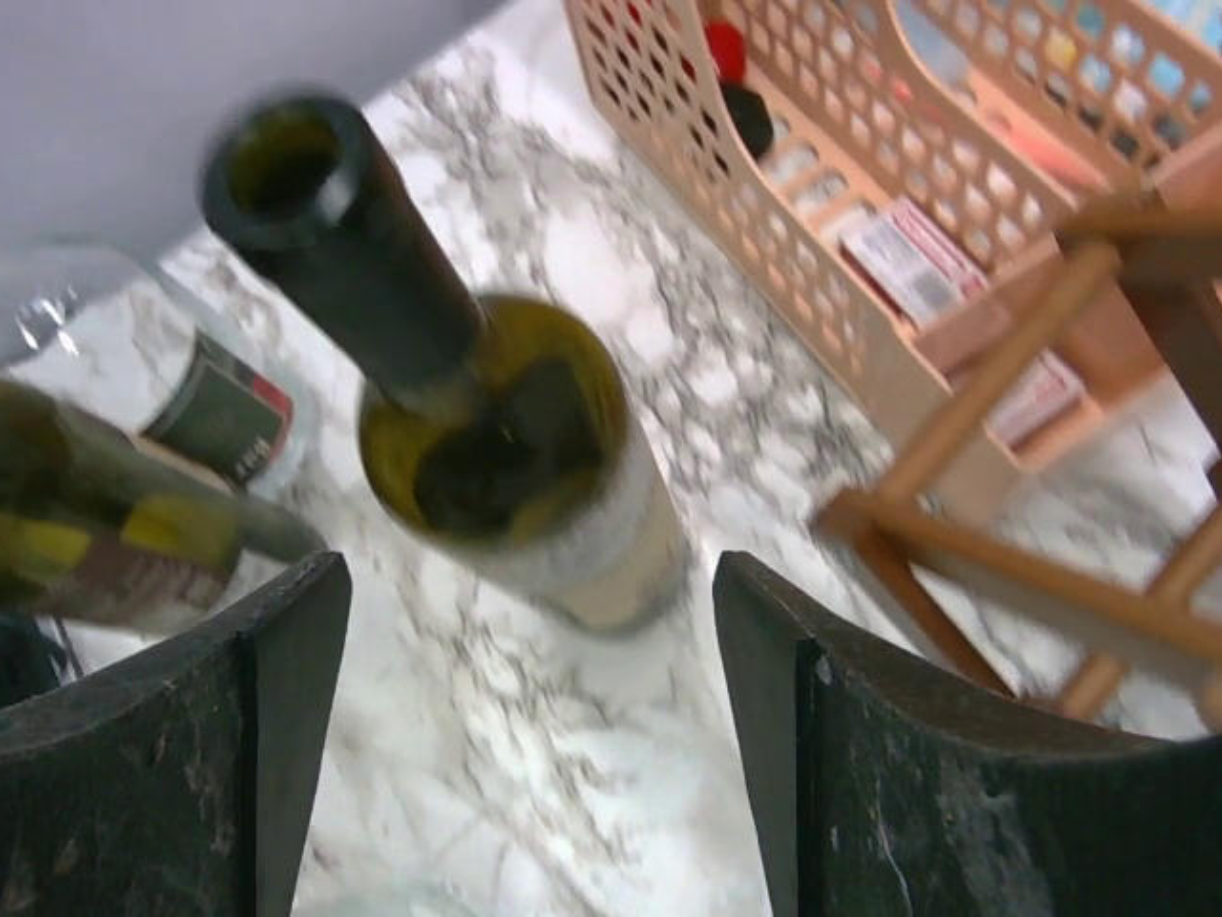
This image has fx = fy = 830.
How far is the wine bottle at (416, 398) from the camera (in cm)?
21.1
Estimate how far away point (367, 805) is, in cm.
38.4
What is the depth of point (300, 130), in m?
0.13
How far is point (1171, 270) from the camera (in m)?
0.22
